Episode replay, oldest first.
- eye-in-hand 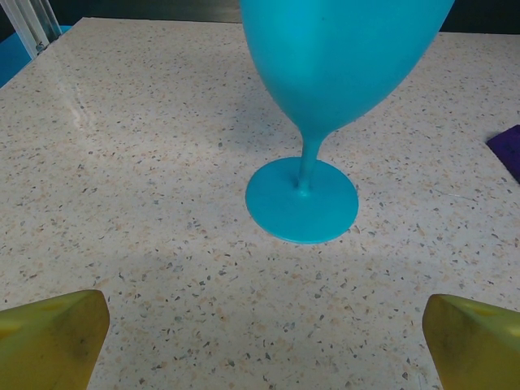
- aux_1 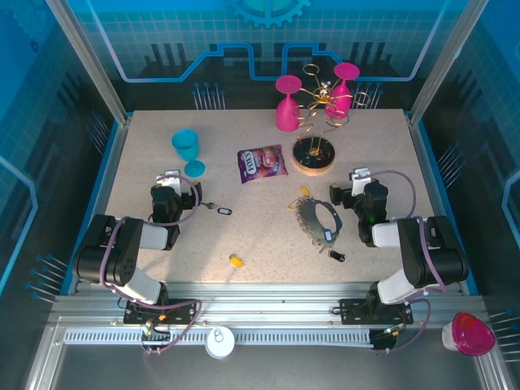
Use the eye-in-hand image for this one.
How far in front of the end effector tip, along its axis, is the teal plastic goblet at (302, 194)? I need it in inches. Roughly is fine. The teal plastic goblet at (302, 194) is 5 in ahead.
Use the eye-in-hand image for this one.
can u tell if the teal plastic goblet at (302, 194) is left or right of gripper Right, as far as I can tell.
